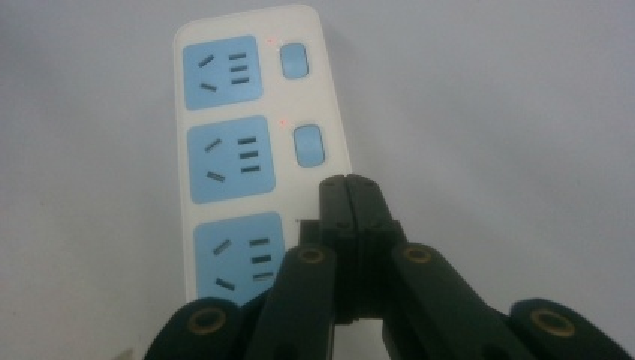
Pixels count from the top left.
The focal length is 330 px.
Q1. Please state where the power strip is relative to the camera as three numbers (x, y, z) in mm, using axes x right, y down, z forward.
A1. (-22, -16, 136)

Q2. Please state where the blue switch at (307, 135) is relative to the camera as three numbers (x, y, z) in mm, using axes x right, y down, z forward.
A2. (-4, -18, 136)

